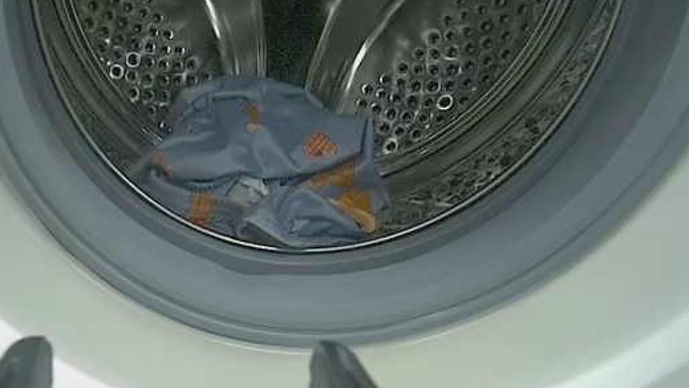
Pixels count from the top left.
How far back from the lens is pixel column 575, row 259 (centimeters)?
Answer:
35.6 cm from the camera.
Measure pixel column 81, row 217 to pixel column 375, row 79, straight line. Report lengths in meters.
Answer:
Just about 0.402 m.
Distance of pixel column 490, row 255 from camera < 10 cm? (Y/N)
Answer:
N
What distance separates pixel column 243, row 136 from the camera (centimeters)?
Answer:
I'd say 45.5 cm.
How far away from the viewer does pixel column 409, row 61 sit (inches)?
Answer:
It's about 26.3 in away.
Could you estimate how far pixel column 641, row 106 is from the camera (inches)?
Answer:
I'd say 12.5 in.
